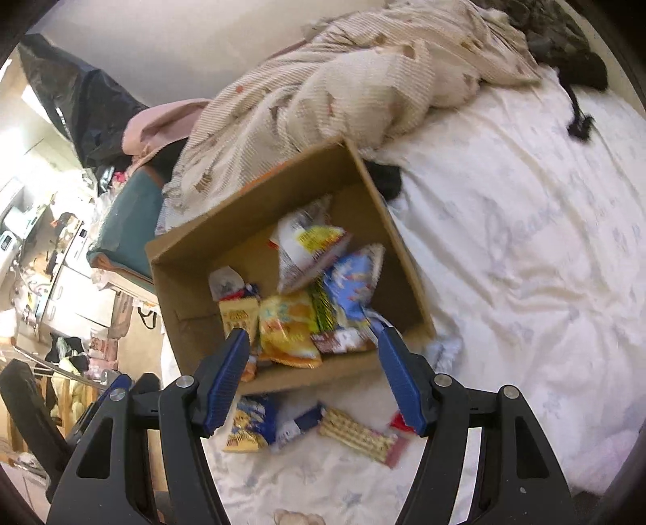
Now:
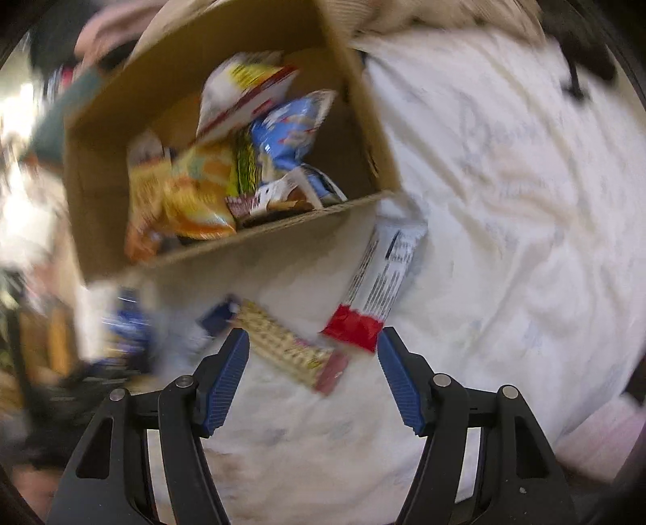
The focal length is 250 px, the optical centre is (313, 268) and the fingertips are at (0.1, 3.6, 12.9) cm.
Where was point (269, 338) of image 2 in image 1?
[350, 432]
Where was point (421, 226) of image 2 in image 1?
[458, 341]
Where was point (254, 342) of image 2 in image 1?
[339, 435]
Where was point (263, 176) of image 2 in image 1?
[339, 321]
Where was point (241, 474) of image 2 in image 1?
out of view
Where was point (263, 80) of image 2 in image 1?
[327, 244]
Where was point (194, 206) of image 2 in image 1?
[287, 344]
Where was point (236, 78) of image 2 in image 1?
[305, 242]
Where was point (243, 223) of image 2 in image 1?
[327, 356]
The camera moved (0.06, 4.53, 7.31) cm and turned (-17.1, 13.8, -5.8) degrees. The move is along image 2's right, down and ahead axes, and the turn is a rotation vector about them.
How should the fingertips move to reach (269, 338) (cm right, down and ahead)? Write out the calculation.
Same point in image 1: (350, 432)
Lens distortion: too large to triangulate
Depth ≈ 18.1 cm
Right of the camera ≈ -3.3 cm
Down from the camera ≈ 5.3 cm
From the fingertips = (right, down, depth) - fingertips = (-3.3, 5.3, 18.1) - (0.1, 3.6, 12.9) = (-3.4, 1.7, 5.2) cm
Would closing now pinch that exact spot? no
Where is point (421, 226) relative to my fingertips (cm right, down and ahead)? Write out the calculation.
Same point in image 1: (458, 341)
Lens distortion: too large to triangulate
Depth ≈ 17.1 cm
Right of the camera ≈ 8.1 cm
Down from the camera ≈ -3.1 cm
From the fingertips = (right, down, depth) - fingertips = (8.1, -3.1, 17.1) - (0.1, 3.6, 12.9) = (8.0, -6.7, 4.2) cm
Would closing now pinch that exact spot? no
